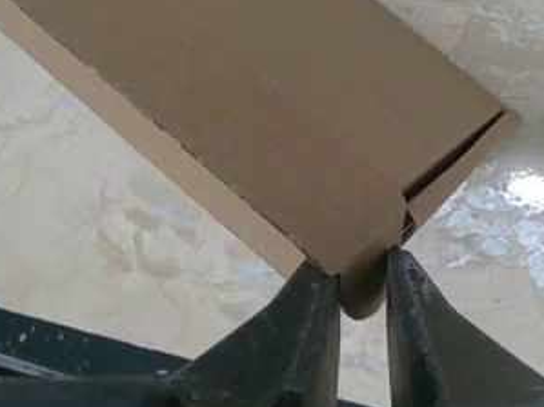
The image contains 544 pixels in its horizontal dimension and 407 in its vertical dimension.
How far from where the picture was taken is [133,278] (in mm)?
360

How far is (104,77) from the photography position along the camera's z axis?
142 millimetres

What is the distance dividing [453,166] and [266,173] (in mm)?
71

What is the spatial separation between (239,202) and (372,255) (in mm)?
28

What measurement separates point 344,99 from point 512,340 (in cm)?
15.0

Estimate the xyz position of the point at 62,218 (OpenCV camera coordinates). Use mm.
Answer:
(-102, 7, 371)

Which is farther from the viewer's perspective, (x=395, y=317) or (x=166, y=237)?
(x=166, y=237)

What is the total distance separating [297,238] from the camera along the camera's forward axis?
13.3cm

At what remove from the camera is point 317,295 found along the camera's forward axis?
0.115m

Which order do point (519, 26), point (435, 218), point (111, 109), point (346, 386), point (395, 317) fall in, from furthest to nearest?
point (346, 386) → point (435, 218) → point (519, 26) → point (111, 109) → point (395, 317)

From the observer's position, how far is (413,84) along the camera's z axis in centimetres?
21.5

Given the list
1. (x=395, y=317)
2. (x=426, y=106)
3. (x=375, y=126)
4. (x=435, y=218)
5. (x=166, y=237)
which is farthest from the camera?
(x=166, y=237)

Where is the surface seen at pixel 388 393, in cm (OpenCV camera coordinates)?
(5.1, 8.3, 31.1)

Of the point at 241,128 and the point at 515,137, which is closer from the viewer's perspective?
the point at 241,128

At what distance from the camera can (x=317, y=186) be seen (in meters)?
0.146

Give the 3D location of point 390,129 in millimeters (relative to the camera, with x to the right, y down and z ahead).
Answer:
(30, -19, 180)

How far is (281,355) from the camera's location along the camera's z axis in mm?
90

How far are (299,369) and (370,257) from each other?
0.191ft

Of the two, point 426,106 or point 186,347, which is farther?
point 186,347

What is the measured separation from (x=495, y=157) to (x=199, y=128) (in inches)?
6.11

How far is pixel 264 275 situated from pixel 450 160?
14.9cm

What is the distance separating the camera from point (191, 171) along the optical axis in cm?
14.3

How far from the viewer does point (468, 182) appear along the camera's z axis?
271mm
